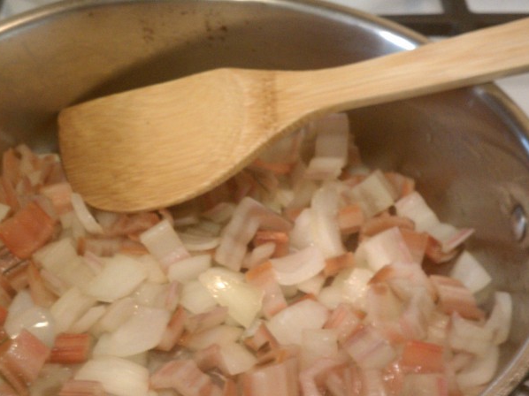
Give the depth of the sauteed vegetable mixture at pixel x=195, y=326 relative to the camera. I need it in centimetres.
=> 39.5 centimetres
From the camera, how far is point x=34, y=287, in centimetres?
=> 40.6 centimetres
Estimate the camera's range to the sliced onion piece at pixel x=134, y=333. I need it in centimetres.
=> 39.1 centimetres
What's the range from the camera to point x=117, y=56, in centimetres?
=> 43.0 centimetres
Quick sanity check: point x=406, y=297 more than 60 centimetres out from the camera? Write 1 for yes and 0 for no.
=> 0
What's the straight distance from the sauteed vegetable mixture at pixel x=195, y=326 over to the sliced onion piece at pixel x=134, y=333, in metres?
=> 0.022 metres
